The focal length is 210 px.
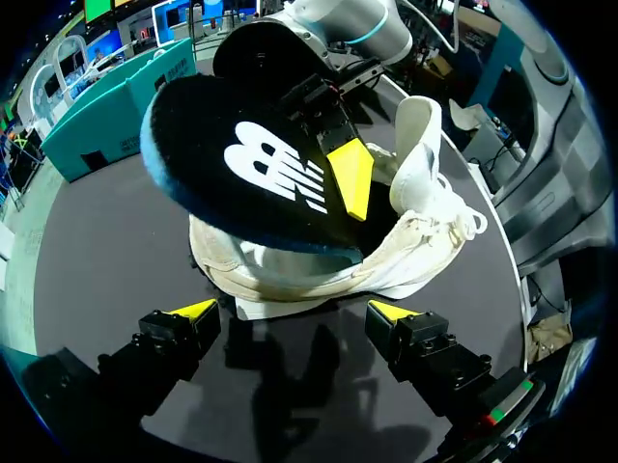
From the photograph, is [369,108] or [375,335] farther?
[369,108]

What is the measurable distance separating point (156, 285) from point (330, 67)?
0.260 meters

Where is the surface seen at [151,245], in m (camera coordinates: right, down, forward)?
(-0.177, 0.017, 0.191)

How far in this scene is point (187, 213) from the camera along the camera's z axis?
215 mm

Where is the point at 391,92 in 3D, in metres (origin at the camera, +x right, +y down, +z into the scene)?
(0.258, -0.402, 0.449)

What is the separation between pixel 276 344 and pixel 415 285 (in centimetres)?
14.6

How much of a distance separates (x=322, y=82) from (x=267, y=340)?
0.212m

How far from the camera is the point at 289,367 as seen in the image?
153 mm

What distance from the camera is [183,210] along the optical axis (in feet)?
0.708

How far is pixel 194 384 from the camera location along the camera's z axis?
133 millimetres

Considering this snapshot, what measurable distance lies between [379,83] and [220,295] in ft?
2.208

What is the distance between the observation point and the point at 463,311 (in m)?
0.185

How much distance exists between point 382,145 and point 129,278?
41.4 cm

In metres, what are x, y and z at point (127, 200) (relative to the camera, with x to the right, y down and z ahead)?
(-0.255, -0.045, 0.216)

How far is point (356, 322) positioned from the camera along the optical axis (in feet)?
0.582

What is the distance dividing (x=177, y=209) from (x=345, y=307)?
0.220 meters

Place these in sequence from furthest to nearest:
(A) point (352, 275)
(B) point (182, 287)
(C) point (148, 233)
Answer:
(C) point (148, 233) > (B) point (182, 287) > (A) point (352, 275)

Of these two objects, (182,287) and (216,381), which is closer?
(216,381)

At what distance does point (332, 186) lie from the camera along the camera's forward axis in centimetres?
9.2

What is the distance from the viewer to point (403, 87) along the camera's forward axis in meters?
2.067

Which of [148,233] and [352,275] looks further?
[148,233]

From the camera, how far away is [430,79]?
6.547 ft

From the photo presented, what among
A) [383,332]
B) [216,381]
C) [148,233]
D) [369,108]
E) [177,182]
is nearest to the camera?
[177,182]
